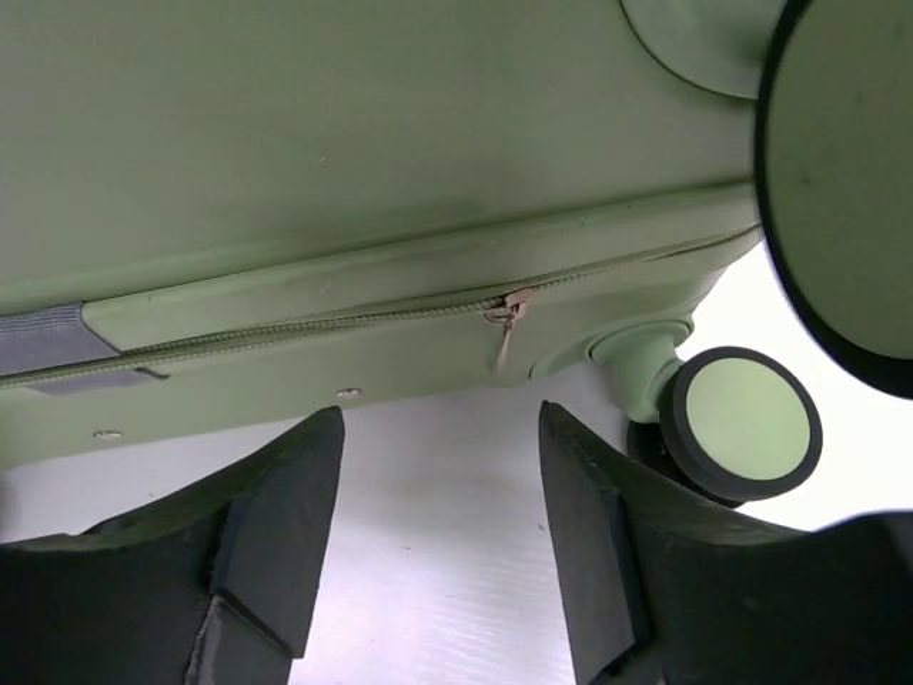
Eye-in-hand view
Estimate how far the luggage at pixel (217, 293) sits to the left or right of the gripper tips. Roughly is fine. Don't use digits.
left: five centimetres
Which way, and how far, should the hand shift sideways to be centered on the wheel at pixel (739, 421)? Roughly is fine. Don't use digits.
right: eleven centimetres
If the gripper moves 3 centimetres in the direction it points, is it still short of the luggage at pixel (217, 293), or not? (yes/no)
no
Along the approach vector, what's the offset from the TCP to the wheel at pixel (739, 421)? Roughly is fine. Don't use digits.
three centimetres
